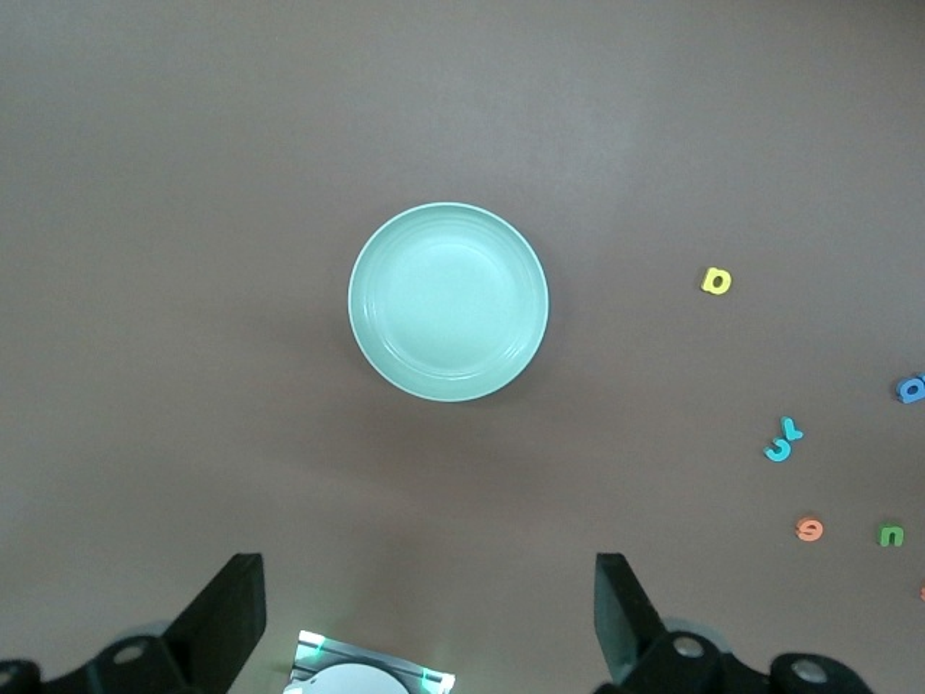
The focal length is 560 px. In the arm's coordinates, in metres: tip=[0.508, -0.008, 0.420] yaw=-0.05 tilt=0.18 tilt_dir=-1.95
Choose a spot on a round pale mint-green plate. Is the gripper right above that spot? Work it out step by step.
Round pale mint-green plate: at (448, 300)
Where the gripper would land: (480, 309)
Error right in the image ~ -0.032 m
Error up in the image ~ 0.010 m
Image right, in the arm's axes = (cos(yaw), sin(yaw)) = (cos(-0.05), sin(-0.05)) = (0.999, -0.050)
Image up, in the arm's axes = (-sin(yaw), cos(yaw)) = (0.050, 0.999)
Move = error right * image right + error up * image up = -0.032 * (0.999, -0.050) + 0.010 * (0.050, 0.999) = (-0.031, 0.012) m
Goal = tip + move = (0.508, -0.008) + (-0.031, 0.012) = (0.477, 0.004) m
Length of the move = sqrt((-0.031)**2 + 0.012**2) = 0.033 m
Lined up (within 0.02 m)? 0.033 >= 0.02, so no
